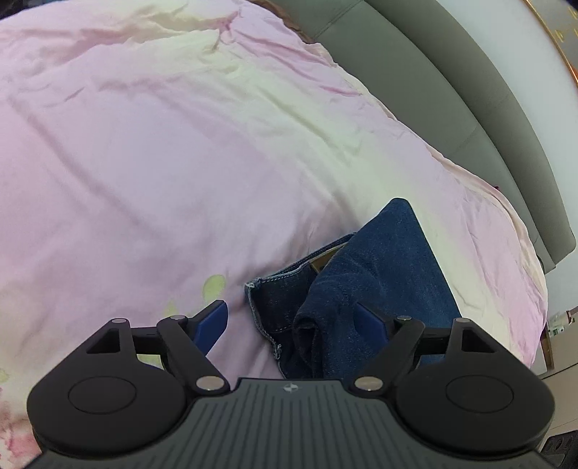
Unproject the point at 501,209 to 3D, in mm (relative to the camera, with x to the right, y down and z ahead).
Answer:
(746, -115, 750)

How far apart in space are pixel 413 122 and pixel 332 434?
95.2 centimetres

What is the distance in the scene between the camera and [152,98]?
0.641ft

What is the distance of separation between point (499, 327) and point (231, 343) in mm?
723

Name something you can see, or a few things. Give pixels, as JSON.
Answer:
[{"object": "pants", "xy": [379, 281]}]

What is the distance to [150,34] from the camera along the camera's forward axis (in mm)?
229

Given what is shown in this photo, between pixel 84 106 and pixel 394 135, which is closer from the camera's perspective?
pixel 84 106

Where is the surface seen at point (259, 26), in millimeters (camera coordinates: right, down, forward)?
(-71, -439, 416)

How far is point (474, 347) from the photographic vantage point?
0.076 meters

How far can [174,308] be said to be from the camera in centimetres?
14.4

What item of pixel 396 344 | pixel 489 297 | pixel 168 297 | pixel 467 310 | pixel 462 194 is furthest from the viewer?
pixel 462 194

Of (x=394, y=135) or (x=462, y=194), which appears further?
(x=462, y=194)

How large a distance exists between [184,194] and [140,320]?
3.73 inches

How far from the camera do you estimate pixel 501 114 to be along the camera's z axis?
0.721 m

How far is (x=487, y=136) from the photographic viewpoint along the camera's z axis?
0.779 metres

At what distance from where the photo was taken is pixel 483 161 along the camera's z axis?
80.3 centimetres

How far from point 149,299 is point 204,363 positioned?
0.089 meters

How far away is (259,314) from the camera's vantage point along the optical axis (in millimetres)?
172
